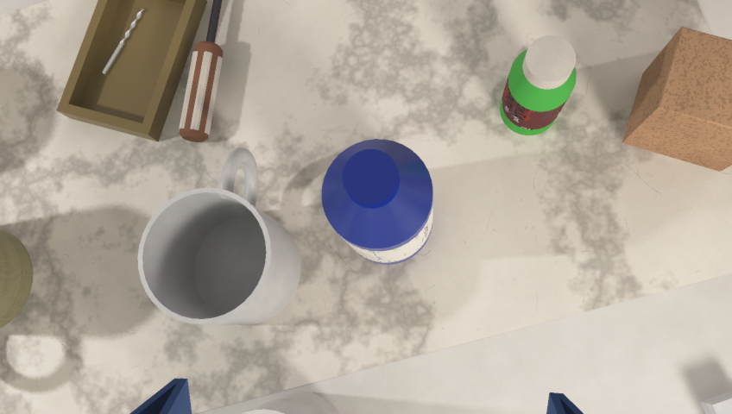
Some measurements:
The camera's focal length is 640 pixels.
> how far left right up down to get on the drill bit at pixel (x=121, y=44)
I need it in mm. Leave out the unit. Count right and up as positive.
(-218, 37)
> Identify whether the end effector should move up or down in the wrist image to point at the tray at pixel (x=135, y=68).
up
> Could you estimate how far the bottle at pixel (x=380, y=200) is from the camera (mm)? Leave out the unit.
337
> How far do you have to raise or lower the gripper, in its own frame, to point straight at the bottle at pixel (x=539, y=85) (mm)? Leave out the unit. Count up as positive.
32
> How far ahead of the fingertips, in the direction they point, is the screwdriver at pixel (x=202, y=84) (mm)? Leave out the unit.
339
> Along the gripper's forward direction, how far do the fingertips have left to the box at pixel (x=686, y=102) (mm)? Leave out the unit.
259
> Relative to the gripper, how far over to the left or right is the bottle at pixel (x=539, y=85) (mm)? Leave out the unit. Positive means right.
94
